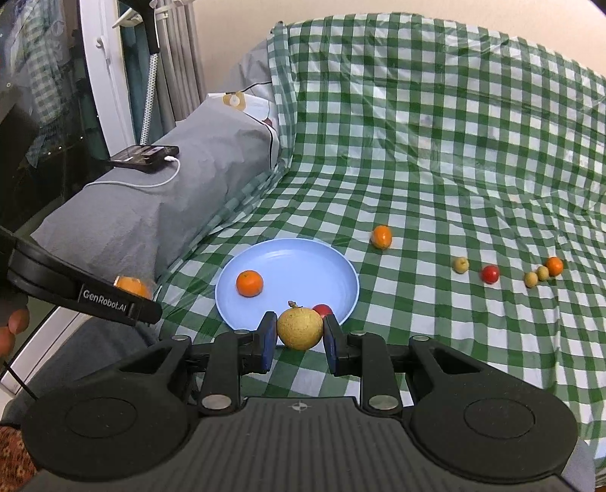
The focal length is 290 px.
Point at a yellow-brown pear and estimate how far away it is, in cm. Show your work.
Pixel: (300, 327)
Edge pixels: (291, 348), (308, 308)
Span in the image = √((308 - 291)² + (348 - 308)²) = 43 px
Real span ≈ 2.1 cm
Depth = focal length × real span / span in the image = 290 × 2.1 / 43 = 14.2 cm
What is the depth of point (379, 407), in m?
0.056
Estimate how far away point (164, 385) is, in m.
0.060
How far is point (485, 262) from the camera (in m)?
0.424
